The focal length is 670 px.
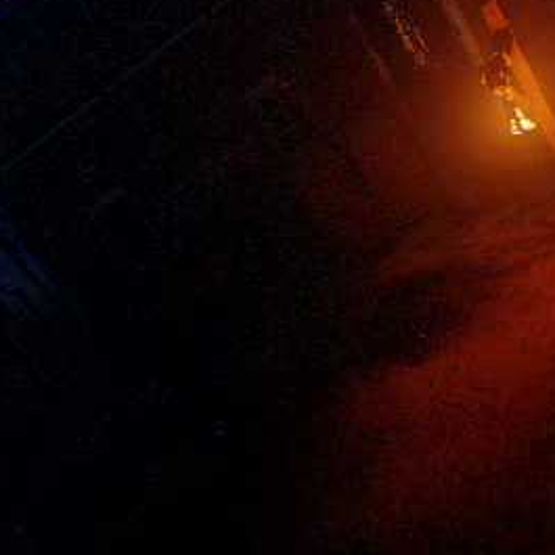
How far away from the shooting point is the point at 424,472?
297 inches

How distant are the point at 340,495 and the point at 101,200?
27.2 ft

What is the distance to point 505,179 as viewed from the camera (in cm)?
1126

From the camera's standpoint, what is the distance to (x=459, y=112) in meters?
12.9

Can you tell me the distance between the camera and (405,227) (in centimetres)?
1263

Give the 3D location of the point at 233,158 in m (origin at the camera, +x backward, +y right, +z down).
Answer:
(-13.79, -0.98, -2.43)

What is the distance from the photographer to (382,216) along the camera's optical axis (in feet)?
41.1

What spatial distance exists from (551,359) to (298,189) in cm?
544

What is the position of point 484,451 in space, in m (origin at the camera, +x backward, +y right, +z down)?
(-7.35, 2.06, 1.80)

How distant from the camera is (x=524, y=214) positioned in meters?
10.7

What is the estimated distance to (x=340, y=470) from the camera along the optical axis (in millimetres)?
8227

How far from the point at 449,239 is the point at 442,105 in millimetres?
3532

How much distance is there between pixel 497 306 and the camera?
929 cm

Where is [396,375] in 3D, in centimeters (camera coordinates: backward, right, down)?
(-920, 149, 130)

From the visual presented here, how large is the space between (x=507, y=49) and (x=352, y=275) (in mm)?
5267

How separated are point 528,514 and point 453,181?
22.5 feet

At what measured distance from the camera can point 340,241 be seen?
12.6 meters
